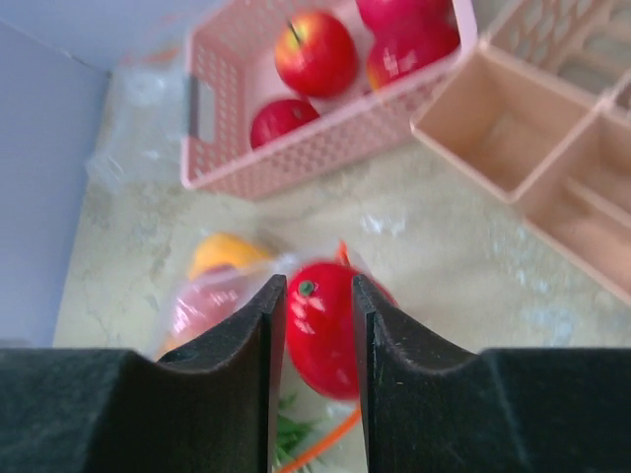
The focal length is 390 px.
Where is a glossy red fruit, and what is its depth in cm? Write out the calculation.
Position in the image: (286, 115)
Edges: (250, 132), (308, 103)
Span in the image = √((308 − 250)² + (132 − 103)²) = 65 px
Physical span ≈ 6.0 cm
Depth = focal length × physical span / span in the image = 390 × 6.0 / 65 = 36.0 cm
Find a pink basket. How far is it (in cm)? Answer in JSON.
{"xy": [235, 79], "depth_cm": 48.3}
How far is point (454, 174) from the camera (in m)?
0.319
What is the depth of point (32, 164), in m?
0.685
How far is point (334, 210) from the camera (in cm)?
38.2
